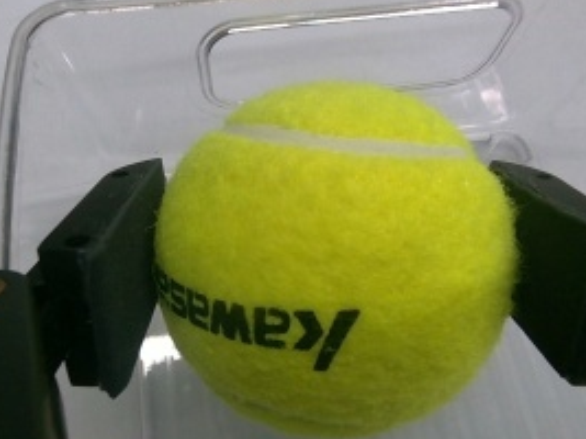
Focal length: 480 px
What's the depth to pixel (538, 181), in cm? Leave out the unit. 9.6
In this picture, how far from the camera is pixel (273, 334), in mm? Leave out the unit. 77
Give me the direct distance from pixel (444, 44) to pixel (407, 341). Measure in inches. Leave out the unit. 6.2
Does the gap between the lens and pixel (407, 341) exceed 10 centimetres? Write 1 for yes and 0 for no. 0
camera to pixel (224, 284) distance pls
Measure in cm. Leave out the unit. 7.8
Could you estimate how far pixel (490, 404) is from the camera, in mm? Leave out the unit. 133
